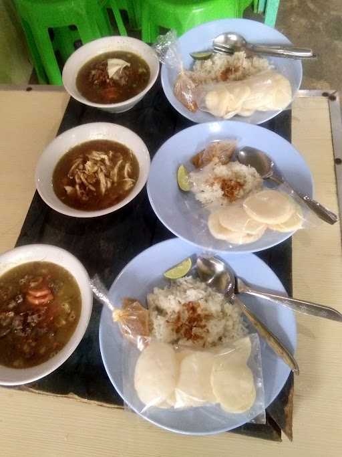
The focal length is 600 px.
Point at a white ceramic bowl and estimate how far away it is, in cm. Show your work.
Pixel: (79, 138)
Endpoints: (35, 183), (143, 142)
Apparent size = √((143 − 35)² + (183 − 142)²) = 116 px
Real size ≈ 16.1 cm
Distance from the camera = focal length × real size / apparent size = 600 × 16.1 / 116 = 83.3 cm
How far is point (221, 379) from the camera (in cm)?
63.0
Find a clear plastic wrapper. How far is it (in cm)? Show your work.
Pixel: (196, 380)
Endpoints: (122, 375), (262, 383)
Apparent size = √((262 − 122)² + (383 − 375)²) = 140 px
Real size ≈ 14.9 cm
Distance from the camera = focal length × real size / apparent size = 600 × 14.9 / 140 = 63.9 cm
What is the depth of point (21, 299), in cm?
72.8
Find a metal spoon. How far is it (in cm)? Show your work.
Pixel: (227, 287)
Endpoints: (200, 257), (298, 374)
Apparent size = √((298 − 200)² + (374 − 257)²) = 153 px
Real size ≈ 18.3 cm
Distance from the camera = focal length × real size / apparent size = 600 × 18.3 / 153 = 71.8 cm
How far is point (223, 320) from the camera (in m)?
0.71
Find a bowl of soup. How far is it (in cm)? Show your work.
Pixel: (93, 169)
Endpoints: (37, 188), (147, 152)
Apparent size = √((147 − 37)² + (188 − 152)²) = 116 px
Real size ≈ 16.2 cm
Distance from the camera = focal length × real size / apparent size = 600 × 16.2 / 116 = 83.8 cm
